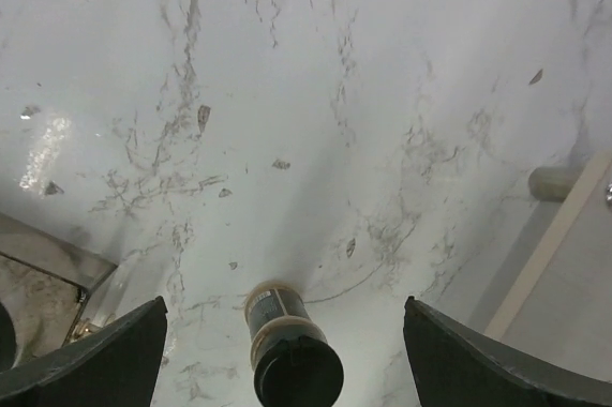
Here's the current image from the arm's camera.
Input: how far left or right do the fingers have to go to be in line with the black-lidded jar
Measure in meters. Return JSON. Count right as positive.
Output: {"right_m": 0.005}
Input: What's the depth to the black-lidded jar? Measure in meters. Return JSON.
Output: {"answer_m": 0.185}
